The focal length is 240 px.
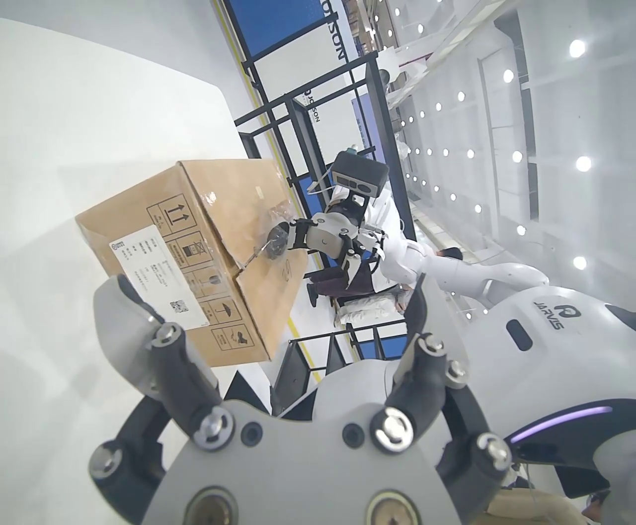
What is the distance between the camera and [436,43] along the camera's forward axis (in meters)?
4.06

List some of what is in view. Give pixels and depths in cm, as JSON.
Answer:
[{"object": "white label", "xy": [154, 270], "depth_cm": 26.4}]

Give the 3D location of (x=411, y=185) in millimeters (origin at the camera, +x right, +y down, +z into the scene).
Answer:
(2749, -2076, 5998)

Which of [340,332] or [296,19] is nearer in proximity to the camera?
[340,332]

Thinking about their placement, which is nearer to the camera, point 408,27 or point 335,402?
point 335,402

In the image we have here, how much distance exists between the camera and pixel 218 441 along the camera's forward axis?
0.05 m

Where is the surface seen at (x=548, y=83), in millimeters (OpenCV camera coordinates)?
(3872, -2896, 3301)

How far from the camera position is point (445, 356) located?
0.08 metres

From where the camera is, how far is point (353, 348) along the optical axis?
3.80 meters

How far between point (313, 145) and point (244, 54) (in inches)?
94.44

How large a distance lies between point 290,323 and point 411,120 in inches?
224.83

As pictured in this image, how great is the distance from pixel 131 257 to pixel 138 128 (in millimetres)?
256

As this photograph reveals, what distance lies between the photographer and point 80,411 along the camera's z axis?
0.22 metres

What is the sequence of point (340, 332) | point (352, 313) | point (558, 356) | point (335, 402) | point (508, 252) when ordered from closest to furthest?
point (558, 356) → point (335, 402) → point (340, 332) → point (352, 313) → point (508, 252)

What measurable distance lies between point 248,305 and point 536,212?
5.90m

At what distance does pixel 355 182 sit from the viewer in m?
0.29

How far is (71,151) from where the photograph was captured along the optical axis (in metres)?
0.27

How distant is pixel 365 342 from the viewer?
367.9 centimetres
